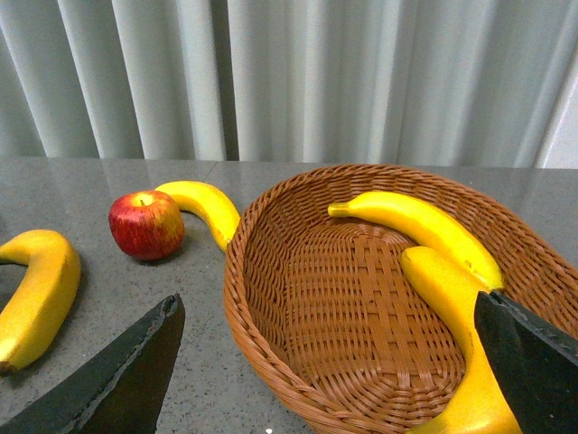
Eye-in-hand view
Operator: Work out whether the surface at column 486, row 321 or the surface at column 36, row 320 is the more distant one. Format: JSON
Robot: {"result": "surface at column 36, row 320"}
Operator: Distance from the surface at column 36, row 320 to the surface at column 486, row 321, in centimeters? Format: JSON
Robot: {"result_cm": 30}
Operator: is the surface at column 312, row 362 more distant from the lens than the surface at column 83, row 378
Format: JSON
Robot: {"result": true}
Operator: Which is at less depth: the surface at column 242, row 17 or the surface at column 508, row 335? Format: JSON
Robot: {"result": "surface at column 508, row 335"}
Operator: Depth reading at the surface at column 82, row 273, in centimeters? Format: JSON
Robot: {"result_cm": 36}
